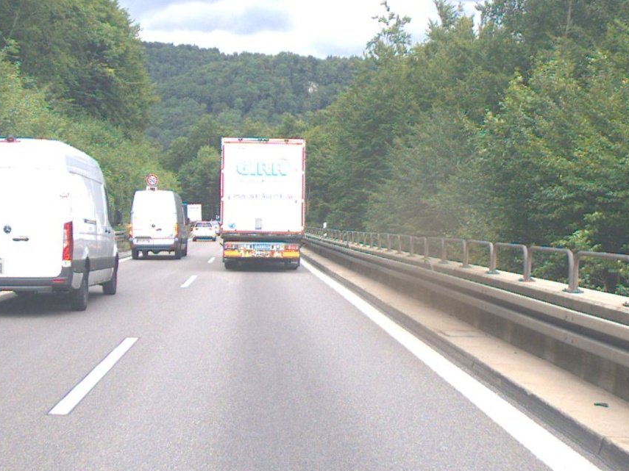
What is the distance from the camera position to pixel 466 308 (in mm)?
17240

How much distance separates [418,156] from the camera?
61933mm

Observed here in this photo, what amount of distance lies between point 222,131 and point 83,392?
2496 centimetres

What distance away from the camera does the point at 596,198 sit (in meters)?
27.5

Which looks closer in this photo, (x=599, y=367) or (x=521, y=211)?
(x=599, y=367)

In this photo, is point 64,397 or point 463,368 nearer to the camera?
point 64,397

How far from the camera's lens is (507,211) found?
36.2 meters

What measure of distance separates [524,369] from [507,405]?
1469 millimetres

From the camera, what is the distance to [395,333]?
16599 millimetres

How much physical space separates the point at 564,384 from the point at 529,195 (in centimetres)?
2466

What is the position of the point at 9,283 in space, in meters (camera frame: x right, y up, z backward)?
(-4.37, -0.65, -16.98)

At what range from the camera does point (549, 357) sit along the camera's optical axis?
12341mm

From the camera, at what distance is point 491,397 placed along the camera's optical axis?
34.8 ft

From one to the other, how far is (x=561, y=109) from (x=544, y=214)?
2948mm

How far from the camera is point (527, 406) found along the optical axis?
32.9 feet

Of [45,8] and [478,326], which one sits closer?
[478,326]

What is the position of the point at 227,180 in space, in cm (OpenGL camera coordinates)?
(-259, 156, -3529)

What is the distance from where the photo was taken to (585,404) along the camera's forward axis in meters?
9.35

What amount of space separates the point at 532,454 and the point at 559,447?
39 centimetres

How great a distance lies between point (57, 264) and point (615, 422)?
1036 cm

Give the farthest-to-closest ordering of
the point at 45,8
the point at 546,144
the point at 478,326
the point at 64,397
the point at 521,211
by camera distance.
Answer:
the point at 45,8 → the point at 521,211 → the point at 546,144 → the point at 478,326 → the point at 64,397

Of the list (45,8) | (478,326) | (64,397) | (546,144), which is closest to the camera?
(64,397)

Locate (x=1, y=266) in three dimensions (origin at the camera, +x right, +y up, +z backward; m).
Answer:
(-4.49, -0.42, -16.96)
